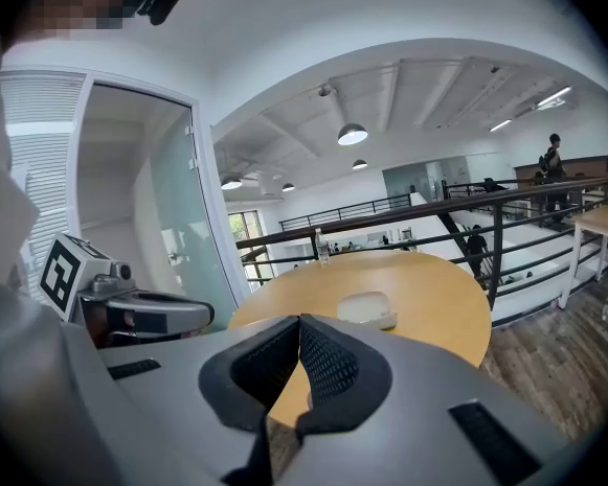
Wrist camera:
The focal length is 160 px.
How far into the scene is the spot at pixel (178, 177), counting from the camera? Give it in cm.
That's 113.9cm.

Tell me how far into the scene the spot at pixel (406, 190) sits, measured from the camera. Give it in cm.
The camera is 537.1cm from the spot at pixel (406, 190).

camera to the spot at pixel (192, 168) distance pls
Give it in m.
About 1.107m.

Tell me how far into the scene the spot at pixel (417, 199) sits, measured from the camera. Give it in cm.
461.4cm.

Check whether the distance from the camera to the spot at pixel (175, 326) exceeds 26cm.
No

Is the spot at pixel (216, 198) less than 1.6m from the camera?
Yes

